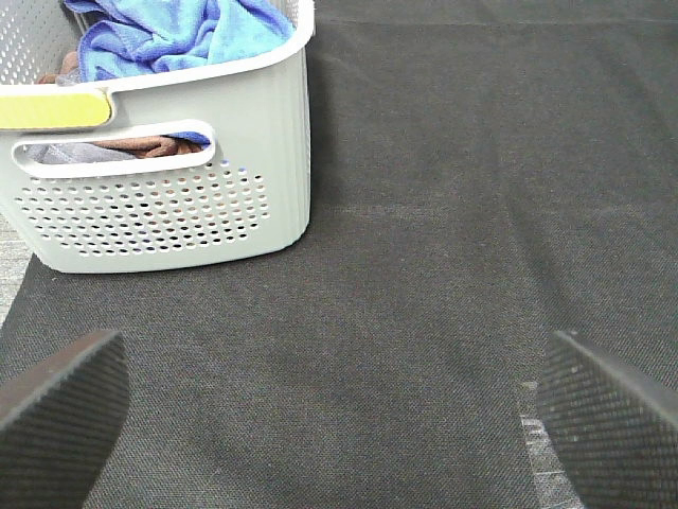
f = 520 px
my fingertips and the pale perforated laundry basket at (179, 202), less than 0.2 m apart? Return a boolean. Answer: False
